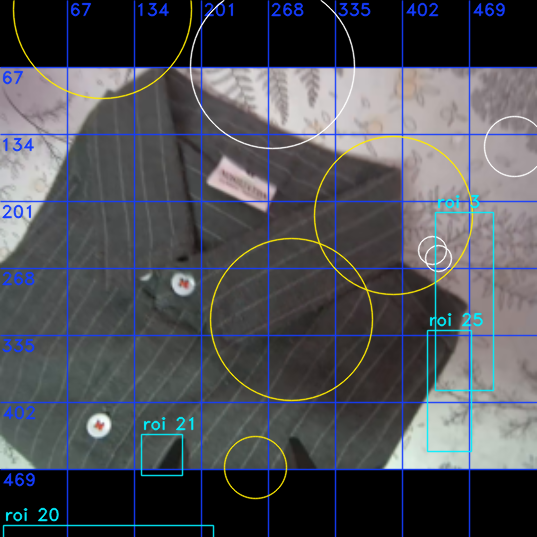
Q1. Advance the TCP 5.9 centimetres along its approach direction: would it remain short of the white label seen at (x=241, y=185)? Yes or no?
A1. Yes

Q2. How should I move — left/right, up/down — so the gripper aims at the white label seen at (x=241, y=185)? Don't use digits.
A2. One centimetre to the right, six centimetres up

